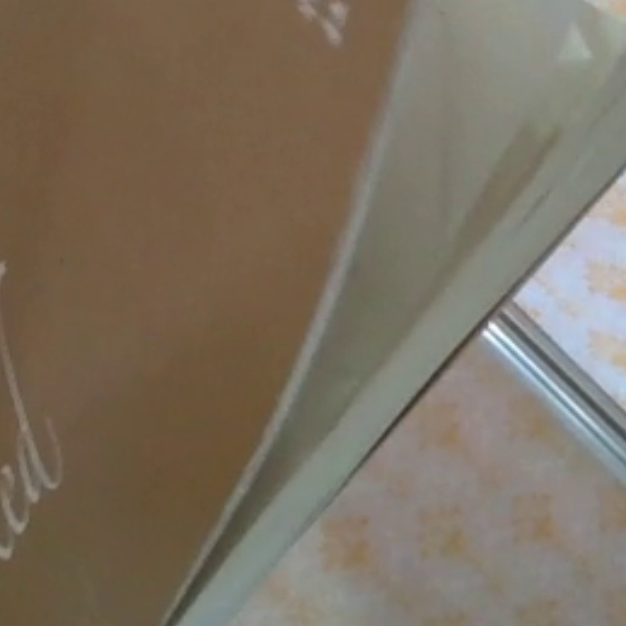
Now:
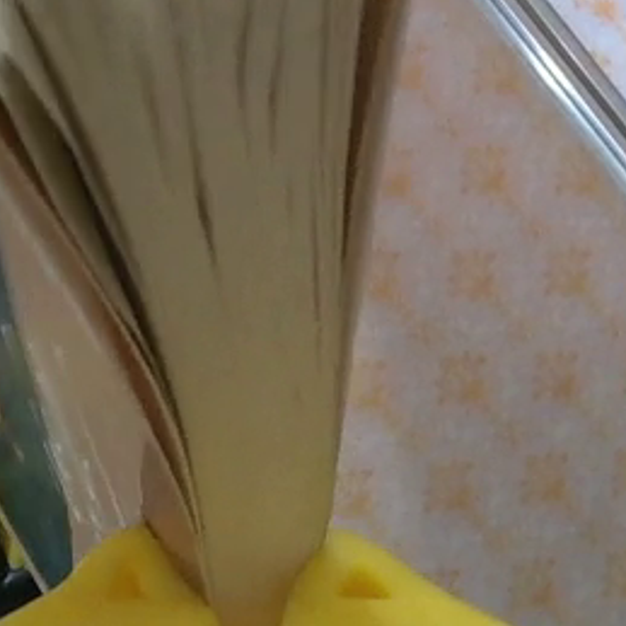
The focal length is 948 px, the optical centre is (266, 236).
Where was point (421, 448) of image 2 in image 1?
out of view
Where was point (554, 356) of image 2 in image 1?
[533, 606]
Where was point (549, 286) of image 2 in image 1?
[517, 534]
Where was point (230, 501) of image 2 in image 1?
moved
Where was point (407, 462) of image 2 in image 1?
out of view
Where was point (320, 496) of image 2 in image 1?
moved
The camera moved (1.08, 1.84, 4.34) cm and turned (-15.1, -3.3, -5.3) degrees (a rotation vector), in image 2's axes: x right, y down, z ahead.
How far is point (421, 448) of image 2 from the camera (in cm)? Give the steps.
In image 1: out of view, so can't triangulate
Depth ~ 82.7 cm
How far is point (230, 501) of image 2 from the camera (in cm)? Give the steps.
In image 1: it moved, so can't triangulate
Depth ~ 7.9 cm
